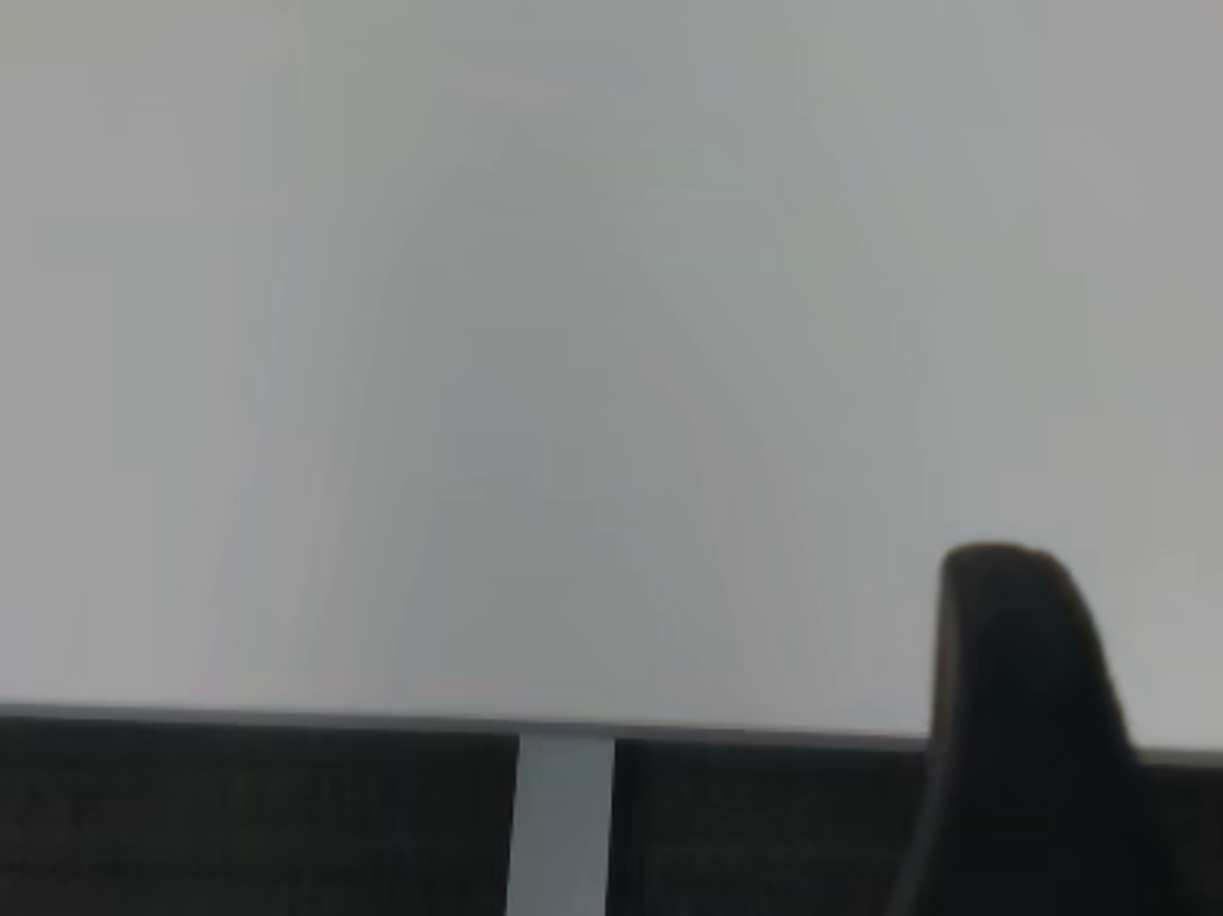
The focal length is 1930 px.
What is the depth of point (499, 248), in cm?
52.2
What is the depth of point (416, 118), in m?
0.541
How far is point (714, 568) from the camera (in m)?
0.479
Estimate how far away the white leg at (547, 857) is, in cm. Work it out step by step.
True size ≈ 6.8 cm
Opposite edges: (512, 855), (610, 861)
Size in the image = √((610 - 512)² + (861 - 855)²) = 98 px
Depth = focal length × true size / size in the image = 1930 × 6.8 / 98 = 133.9 cm
